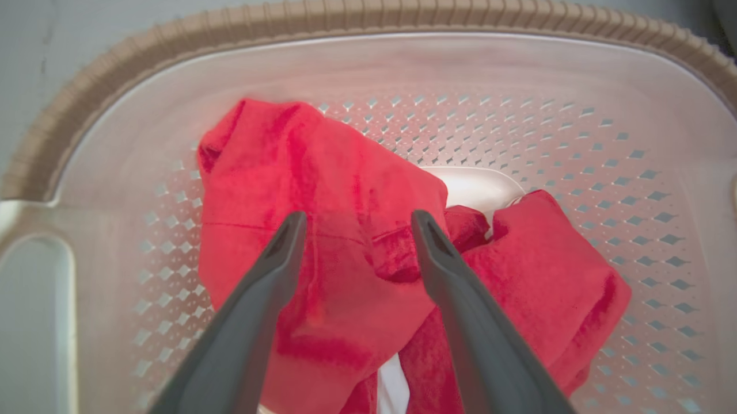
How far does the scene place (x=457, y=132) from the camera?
0.172 m

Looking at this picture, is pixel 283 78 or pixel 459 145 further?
pixel 459 145

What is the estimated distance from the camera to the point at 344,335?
4.81 inches

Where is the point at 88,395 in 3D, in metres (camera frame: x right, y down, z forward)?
(-0.099, 0.069, 0.091)

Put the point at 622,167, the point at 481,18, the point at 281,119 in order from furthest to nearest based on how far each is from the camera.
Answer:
the point at 622,167
the point at 281,119
the point at 481,18

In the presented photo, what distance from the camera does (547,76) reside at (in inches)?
5.00

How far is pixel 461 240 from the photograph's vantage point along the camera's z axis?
0.634ft

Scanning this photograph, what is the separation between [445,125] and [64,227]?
17.4 centimetres

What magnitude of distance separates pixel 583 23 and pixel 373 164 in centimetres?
10.4

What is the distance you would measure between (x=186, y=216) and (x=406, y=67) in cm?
13.3

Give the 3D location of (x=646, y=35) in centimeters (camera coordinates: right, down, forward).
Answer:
(11.3, -6.7, 10.6)

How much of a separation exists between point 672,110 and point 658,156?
27 mm

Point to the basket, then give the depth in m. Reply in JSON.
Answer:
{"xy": [368, 17], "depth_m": 0.096}

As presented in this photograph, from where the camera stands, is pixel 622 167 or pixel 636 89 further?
pixel 622 167

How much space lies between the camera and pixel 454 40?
4.18 inches

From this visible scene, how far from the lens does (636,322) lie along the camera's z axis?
0.520ft

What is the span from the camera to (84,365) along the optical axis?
0.092 m

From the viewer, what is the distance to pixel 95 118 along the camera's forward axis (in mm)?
86

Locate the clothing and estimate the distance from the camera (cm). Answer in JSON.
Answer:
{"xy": [299, 161], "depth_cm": 12.3}
